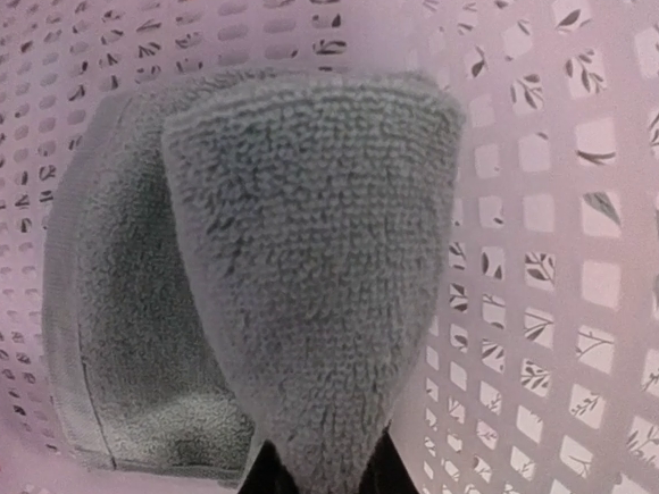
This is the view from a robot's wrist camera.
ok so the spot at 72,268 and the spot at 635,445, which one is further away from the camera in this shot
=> spot at 635,445
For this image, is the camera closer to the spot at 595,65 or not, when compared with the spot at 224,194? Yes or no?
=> no
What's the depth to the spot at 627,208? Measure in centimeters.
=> 12.0
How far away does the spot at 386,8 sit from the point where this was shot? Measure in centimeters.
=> 11.5
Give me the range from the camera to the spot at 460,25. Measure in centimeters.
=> 11.5
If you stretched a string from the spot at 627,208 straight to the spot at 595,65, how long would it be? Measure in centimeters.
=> 5.7
